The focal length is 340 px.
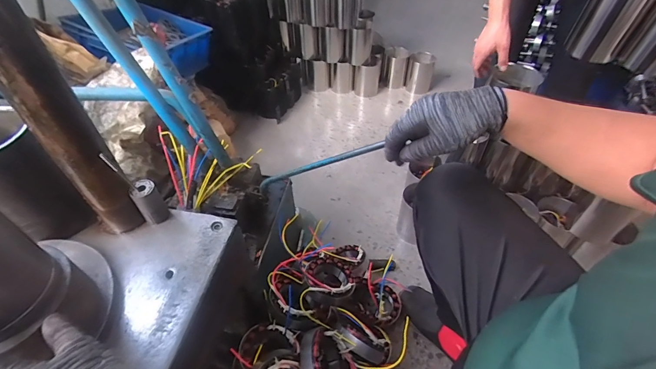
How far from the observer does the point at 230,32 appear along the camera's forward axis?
1282 mm

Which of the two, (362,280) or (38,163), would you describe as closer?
(38,163)

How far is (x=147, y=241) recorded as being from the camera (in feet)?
1.830

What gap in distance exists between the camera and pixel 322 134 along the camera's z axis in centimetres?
147.3

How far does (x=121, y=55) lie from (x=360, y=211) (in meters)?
0.801

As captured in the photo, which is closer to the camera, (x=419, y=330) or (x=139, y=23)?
(x=139, y=23)

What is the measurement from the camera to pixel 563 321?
0.335 metres

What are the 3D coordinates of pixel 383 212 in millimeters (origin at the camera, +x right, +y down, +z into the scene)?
(188, 93, 1148)

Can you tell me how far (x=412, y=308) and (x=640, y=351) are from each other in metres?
0.663

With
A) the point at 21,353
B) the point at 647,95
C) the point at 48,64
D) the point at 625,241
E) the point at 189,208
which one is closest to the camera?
the point at 21,353

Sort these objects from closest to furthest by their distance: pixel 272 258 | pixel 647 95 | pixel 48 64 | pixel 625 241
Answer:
pixel 48 64
pixel 272 258
pixel 625 241
pixel 647 95

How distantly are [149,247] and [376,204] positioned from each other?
2.531ft

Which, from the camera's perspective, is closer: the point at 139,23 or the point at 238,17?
the point at 139,23

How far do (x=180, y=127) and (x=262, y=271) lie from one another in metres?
0.356

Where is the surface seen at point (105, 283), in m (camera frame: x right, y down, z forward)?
(-0.314, 0.140, 0.482)

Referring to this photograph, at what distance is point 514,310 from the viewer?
1.365 feet

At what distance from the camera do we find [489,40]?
821 millimetres

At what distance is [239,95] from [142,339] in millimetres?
1169

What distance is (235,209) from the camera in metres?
0.716

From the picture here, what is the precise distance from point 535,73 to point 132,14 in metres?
0.893

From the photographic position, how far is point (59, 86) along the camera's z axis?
41.2cm

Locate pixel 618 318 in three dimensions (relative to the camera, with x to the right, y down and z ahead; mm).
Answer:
(228, 105, 267)

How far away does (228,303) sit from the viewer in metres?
0.759
